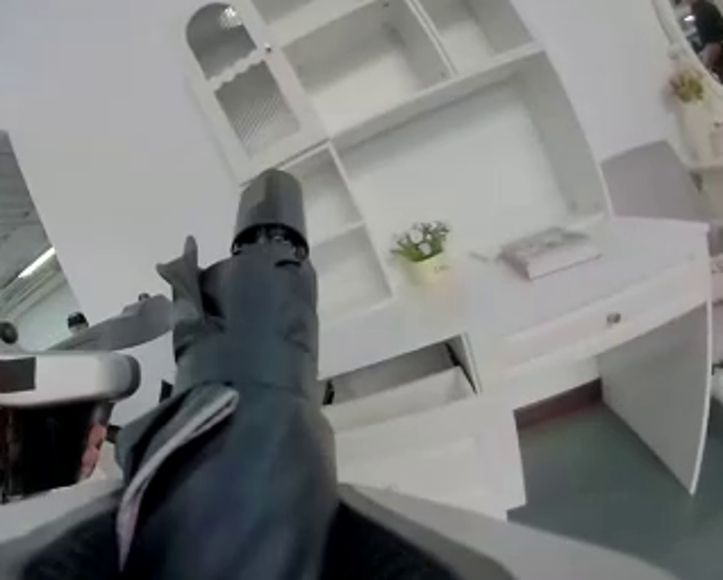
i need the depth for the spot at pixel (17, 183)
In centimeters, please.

183 cm

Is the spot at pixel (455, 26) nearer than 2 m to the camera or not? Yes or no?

Yes

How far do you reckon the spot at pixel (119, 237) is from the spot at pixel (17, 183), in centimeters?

188 cm

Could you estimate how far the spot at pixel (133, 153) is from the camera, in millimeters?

1204 mm

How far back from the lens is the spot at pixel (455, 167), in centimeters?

122 cm

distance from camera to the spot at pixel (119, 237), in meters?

1.28 m

